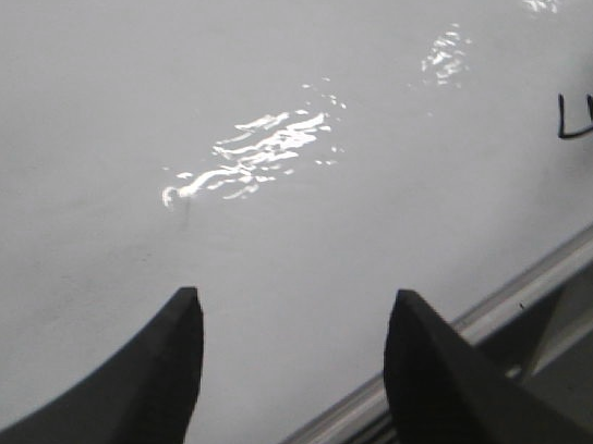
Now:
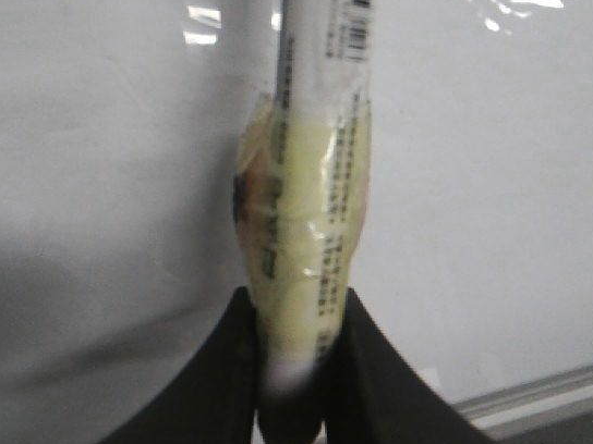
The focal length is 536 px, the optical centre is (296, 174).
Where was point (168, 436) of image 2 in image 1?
on the gripper
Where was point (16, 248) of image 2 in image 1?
[57, 385]
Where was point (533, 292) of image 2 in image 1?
[379, 303]
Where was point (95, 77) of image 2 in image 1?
[70, 280]
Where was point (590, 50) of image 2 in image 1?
[333, 161]
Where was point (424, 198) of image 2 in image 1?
[278, 273]
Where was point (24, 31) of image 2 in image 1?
[30, 272]
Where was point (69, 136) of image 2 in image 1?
[66, 315]
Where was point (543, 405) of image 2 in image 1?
hidden
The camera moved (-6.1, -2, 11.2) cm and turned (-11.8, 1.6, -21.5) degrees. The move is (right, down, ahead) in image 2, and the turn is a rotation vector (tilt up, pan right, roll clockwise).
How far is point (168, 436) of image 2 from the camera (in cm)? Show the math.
Match in image 1: it moves with the camera, so can't triangulate
Estimated depth: about 6.4 cm
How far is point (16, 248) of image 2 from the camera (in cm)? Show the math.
Match in image 1: (57, 385)
Lens distortion: small
Without the rotation = (57, 385) rotated by (11.8, -1.6, 21.5) degrees = (10, 170)
Disparity in y = 170 - 248 = -78 px
Pixels from centre = 170 - 174 = -4 px
Depth = (focal length * move down - pixels from centre * move ahead) / disparity = (536 * (-2) - (-4) * 11.2) / (-78) = (-1072 - (-44.8)) / (-78) = -1027.2 / (-78) = 13.2 cm
